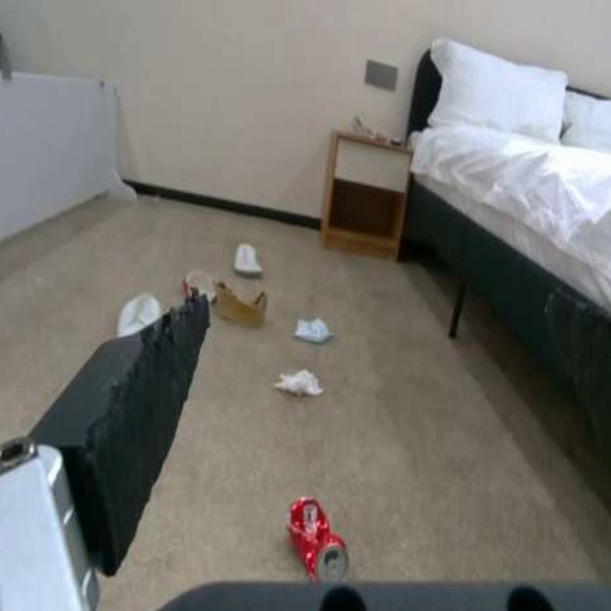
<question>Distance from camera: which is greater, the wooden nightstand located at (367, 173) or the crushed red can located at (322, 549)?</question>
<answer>The wooden nightstand is further.</answer>
